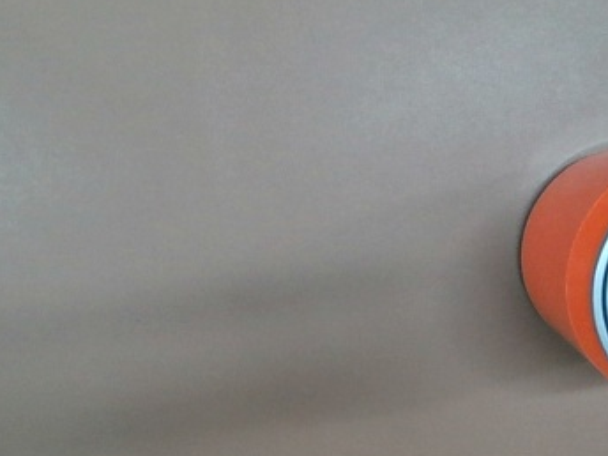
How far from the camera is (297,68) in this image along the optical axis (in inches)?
24.34

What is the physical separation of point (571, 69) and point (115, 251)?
44.0 cm

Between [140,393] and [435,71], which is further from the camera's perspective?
[140,393]

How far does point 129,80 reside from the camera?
0.64 metres

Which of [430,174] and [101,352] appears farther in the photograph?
[101,352]

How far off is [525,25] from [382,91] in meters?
0.13

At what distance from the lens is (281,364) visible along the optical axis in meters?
0.65

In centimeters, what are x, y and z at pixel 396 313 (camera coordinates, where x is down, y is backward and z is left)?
(8.0, -62.7, -8.6)

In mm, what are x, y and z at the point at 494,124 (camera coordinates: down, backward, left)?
(-90, -600, -167)

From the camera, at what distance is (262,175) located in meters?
0.63

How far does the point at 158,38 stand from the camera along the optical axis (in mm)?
632

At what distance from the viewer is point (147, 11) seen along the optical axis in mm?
631

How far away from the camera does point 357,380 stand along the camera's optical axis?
638mm

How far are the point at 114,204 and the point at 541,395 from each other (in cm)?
43.6

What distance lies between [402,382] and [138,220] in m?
0.29

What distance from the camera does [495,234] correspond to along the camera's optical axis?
1.995ft

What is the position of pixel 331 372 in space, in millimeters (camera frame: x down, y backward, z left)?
(137, -640, -26)

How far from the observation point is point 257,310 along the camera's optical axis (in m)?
0.64

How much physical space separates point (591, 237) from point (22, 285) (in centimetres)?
51.5

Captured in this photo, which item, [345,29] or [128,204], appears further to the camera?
[128,204]

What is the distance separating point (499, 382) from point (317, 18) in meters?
0.37
